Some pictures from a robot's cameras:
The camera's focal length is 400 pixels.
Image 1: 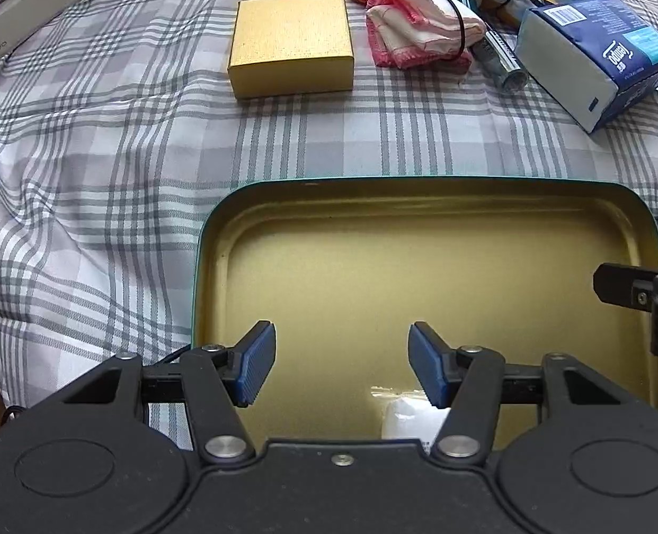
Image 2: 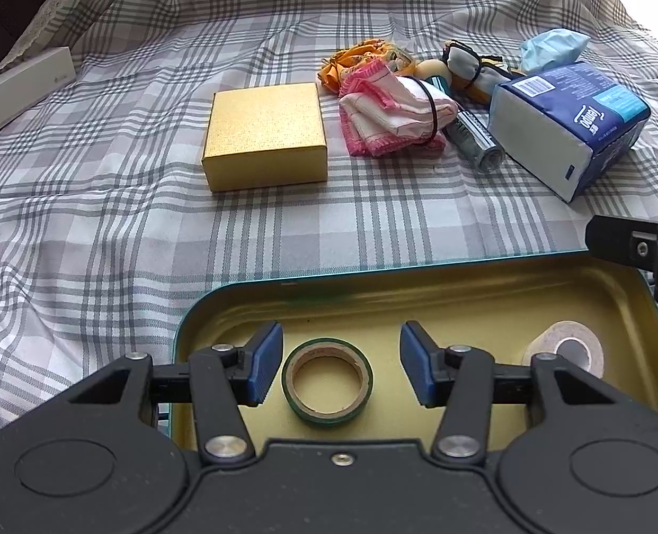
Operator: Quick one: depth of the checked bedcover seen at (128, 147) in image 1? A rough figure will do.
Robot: The depth is 10 inches.
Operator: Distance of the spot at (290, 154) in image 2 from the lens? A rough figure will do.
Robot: It's about 10 inches away.
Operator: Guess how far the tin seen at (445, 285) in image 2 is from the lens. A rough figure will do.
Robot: About 10 inches.
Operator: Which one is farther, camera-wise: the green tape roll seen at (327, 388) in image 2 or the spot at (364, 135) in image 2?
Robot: The spot at (364, 135) in image 2 is farther.
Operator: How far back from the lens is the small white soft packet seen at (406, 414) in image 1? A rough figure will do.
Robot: About 8 inches from the camera.
